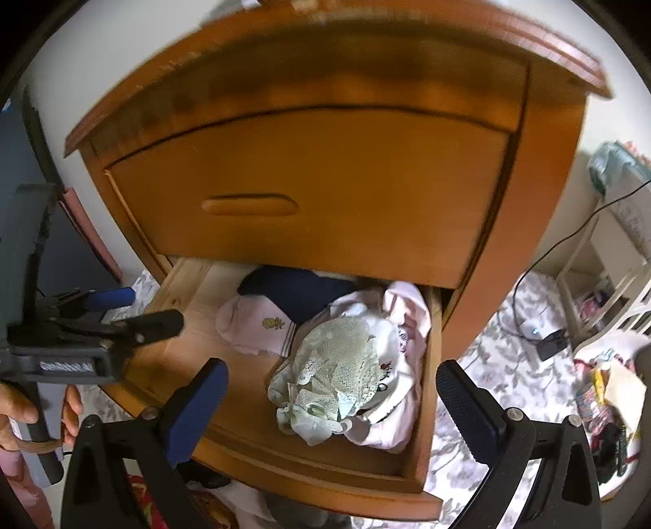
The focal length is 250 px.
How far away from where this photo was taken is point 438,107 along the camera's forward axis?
10.4 centimetres

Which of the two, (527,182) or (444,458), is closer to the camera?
(527,182)

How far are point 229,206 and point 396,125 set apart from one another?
156mm

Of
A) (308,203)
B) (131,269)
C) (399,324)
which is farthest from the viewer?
(131,269)

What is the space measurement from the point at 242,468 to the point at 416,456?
0.457ft

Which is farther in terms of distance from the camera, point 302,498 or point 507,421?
point 302,498

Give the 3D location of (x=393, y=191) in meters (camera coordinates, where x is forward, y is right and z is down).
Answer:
(0.159, 0.044, -0.065)

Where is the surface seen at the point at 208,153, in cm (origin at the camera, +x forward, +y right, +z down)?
(16.2, -9.7, -10.6)

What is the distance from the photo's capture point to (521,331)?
427 mm

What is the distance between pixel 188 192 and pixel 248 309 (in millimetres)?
163

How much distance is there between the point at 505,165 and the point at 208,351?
37.2cm

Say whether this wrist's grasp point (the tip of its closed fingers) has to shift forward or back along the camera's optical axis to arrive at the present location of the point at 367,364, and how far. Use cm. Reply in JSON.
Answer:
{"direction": "forward", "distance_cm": 9.4}

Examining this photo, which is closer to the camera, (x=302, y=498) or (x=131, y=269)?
(x=302, y=498)

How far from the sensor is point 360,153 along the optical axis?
5.62 inches

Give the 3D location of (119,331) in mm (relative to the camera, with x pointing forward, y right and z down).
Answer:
(93, -108, 23)

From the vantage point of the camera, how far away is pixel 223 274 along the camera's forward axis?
391mm

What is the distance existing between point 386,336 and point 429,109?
219mm

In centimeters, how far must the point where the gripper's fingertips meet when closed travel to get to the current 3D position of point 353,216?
10.7

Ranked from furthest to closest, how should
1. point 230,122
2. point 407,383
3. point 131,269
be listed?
point 131,269 > point 407,383 > point 230,122

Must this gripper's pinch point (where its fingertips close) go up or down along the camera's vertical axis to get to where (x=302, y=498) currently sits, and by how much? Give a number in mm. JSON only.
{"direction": "down", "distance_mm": 105}

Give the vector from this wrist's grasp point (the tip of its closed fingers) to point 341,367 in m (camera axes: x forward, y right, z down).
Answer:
(0.082, 0.009, 0.034)

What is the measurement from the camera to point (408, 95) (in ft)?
0.340

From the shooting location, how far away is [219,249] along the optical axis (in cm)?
25.7

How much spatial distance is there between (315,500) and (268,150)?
0.795 ft

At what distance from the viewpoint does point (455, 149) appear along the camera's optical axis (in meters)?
0.121

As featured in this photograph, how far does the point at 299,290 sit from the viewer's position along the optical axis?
0.323 metres

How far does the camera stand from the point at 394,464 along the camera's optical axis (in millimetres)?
197
